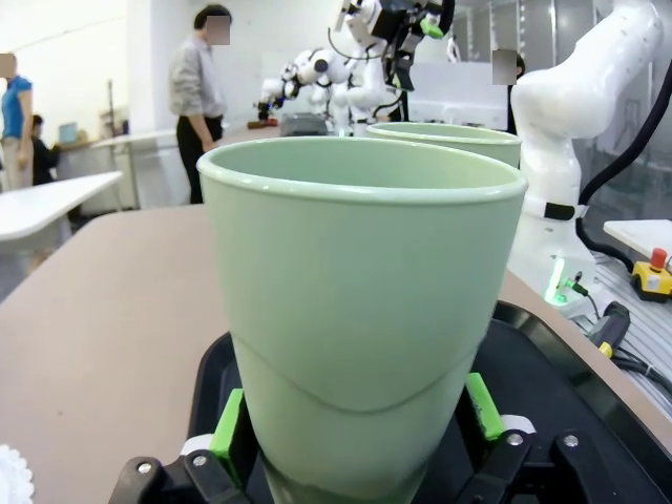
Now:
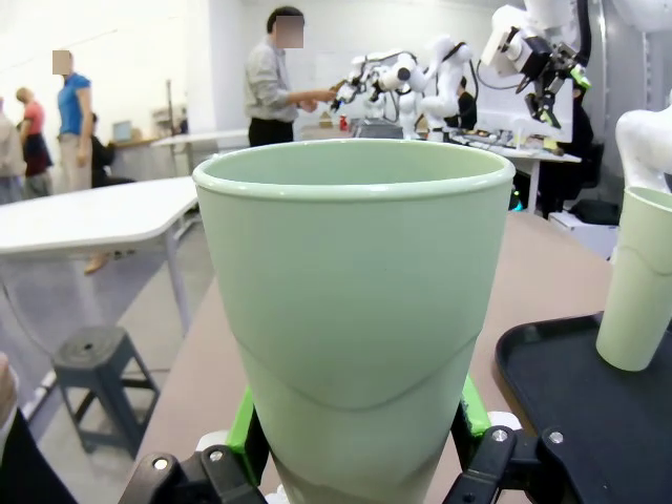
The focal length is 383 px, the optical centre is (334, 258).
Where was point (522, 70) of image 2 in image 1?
[374, 32]
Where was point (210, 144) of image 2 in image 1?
[149, 144]
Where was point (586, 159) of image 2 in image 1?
hidden
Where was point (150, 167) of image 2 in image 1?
[94, 168]
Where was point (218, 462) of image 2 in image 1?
on the gripper
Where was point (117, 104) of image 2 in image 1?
[64, 106]
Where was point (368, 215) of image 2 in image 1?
moved
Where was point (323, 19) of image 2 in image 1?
[269, 16]
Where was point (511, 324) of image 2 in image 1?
hidden
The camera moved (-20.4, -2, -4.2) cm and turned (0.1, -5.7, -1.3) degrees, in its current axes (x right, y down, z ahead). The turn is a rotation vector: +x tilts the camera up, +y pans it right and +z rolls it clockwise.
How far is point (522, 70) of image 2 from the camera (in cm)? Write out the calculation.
Same point in image 1: (374, 32)
Lens distortion: too large to triangulate
Depth by eye ~ 54.2 cm
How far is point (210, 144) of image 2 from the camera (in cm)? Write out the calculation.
Same point in image 1: (149, 144)
Lens distortion: too large to triangulate
Depth by eye ~ 325.7 cm
